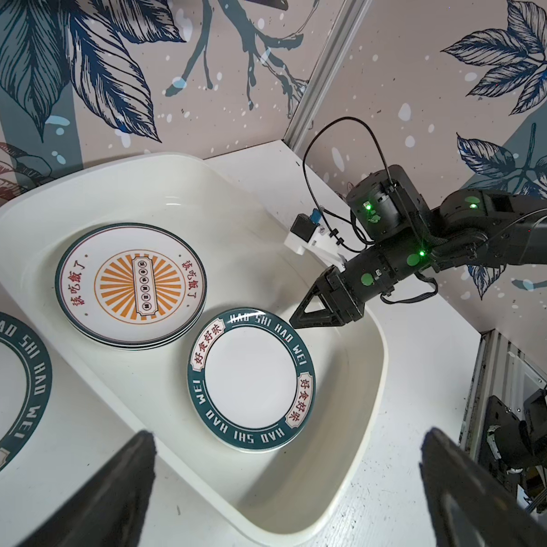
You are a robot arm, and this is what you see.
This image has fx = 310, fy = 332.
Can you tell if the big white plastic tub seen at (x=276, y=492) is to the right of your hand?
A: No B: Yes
A
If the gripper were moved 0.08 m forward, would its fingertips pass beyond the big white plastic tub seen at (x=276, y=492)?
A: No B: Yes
A
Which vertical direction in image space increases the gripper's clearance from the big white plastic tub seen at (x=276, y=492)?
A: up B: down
A
